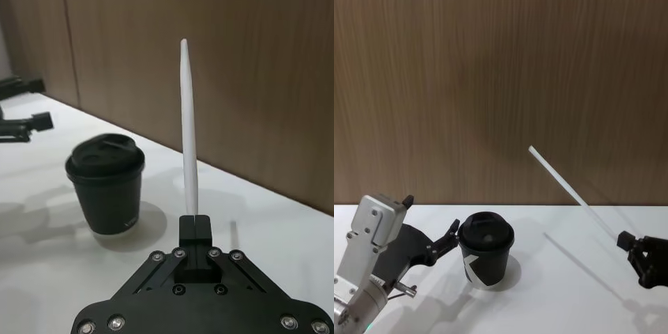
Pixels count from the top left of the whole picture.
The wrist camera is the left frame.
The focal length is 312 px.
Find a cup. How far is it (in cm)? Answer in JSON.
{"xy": [108, 190], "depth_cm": 31.8}
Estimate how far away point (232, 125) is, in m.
0.467
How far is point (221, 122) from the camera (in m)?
0.478
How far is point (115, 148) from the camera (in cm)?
34.9
